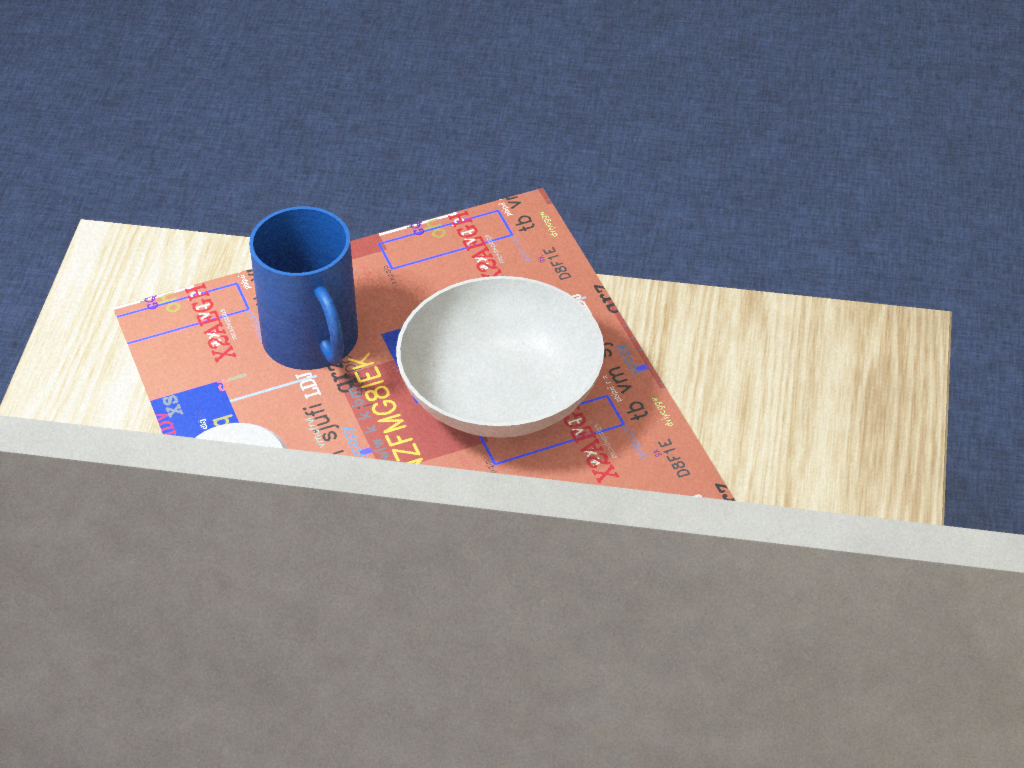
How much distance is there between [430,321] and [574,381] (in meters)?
0.127

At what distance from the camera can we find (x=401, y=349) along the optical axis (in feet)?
5.714

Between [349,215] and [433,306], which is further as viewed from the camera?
[349,215]

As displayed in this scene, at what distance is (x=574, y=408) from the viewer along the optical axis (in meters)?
1.709

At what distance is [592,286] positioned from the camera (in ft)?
6.083

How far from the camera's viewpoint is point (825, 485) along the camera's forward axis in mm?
1704

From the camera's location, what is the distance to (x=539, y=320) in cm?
179.6

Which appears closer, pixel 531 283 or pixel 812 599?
pixel 812 599

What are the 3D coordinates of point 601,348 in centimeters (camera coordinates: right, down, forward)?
(7.0, -2.8, 173.6)

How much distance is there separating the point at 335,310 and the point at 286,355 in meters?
0.088

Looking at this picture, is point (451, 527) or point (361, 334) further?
point (361, 334)

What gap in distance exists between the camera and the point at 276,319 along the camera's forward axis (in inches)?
69.18

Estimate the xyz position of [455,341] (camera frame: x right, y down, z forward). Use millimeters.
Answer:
(-46, -34, 1793)

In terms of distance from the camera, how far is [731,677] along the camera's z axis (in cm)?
98.4

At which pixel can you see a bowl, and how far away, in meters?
(500, 355), 1.794 meters

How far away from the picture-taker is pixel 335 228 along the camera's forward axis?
5.796 ft

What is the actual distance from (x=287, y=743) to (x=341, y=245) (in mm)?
749

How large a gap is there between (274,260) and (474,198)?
44.31 inches
